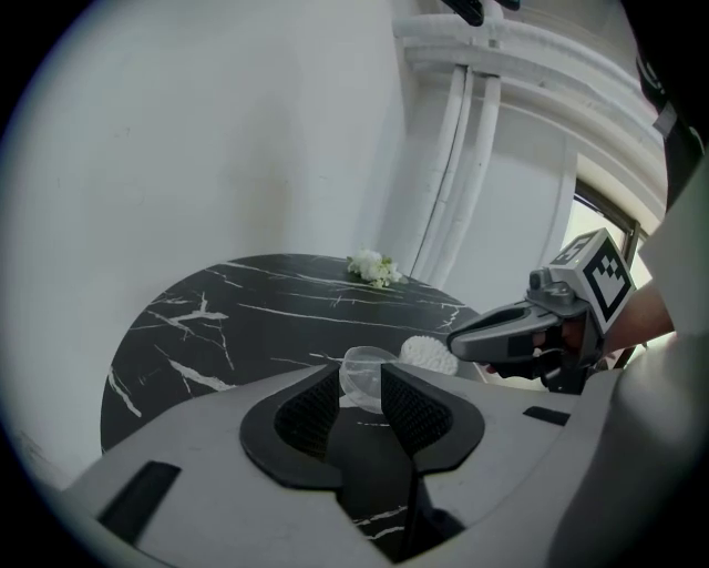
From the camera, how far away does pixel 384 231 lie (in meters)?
1.039

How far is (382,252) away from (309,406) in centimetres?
105.6

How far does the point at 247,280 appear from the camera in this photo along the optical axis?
1.029ft

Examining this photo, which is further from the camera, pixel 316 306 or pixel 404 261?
pixel 404 261

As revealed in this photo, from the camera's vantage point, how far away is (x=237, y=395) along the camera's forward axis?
62 millimetres

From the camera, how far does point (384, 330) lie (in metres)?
0.286

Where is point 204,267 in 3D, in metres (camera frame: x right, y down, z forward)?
(-0.367, -0.037, 0.322)

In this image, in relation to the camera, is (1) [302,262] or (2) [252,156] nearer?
(2) [252,156]

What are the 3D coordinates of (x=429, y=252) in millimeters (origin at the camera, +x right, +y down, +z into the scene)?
(372, -157, 811)

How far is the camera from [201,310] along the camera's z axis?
7.71 inches

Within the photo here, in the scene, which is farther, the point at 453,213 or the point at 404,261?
the point at 404,261

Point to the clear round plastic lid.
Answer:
[361, 369]

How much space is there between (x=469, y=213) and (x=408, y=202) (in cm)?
37.5

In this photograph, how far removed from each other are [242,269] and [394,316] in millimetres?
364

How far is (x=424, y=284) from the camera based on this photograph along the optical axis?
0.608 m

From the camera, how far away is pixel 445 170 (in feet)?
2.209

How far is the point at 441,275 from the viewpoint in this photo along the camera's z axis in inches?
31.35

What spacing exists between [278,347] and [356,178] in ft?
2.411
